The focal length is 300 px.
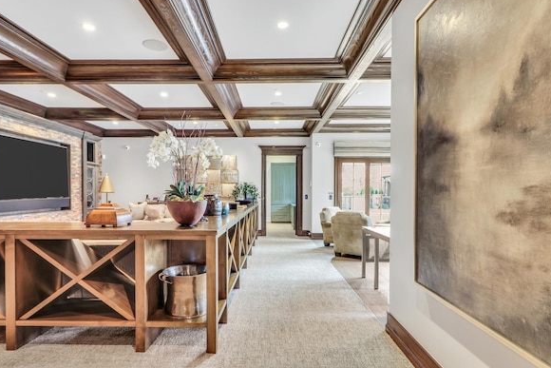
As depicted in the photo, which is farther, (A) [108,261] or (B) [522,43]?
(A) [108,261]

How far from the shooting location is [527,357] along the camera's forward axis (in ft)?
3.32

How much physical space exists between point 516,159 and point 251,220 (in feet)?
14.8

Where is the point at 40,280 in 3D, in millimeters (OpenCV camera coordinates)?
(-1808, 746, 2326)

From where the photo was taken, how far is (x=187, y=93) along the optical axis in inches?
190

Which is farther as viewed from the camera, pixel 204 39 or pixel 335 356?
pixel 204 39

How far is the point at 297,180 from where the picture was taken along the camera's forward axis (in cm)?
779

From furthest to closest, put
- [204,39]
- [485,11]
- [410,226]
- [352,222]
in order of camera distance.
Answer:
1. [352,222]
2. [204,39]
3. [410,226]
4. [485,11]

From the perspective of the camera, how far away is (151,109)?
19.2ft

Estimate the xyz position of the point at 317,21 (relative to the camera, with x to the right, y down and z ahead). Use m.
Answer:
(0.38, -1.46, 2.77)

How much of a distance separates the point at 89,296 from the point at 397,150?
9.39 feet

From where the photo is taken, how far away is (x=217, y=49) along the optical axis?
10.9ft

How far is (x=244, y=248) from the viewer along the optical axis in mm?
4287

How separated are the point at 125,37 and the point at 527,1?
316 cm

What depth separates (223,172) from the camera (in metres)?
7.59

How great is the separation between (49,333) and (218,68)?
121 inches

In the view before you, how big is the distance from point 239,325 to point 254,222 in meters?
3.56

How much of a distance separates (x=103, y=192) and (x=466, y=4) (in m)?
7.47

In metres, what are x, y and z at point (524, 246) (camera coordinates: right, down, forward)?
(0.86, 0.22, 1.04)

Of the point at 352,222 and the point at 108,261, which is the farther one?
the point at 352,222

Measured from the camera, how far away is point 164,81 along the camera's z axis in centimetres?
374

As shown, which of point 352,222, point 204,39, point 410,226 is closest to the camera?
point 410,226

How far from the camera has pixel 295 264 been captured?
15.3 feet
